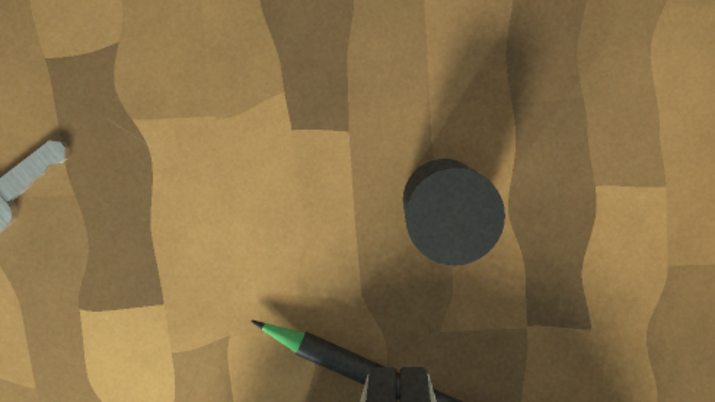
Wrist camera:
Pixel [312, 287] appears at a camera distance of 7.6 inches.
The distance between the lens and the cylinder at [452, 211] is 5.9 inches.
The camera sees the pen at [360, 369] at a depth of 7.4 inches.
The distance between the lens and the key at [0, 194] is 7.5 inches.
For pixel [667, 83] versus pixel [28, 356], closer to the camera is pixel [667, 83].
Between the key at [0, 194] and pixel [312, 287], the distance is 4.9 inches.
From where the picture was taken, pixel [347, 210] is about 7.3 inches away.
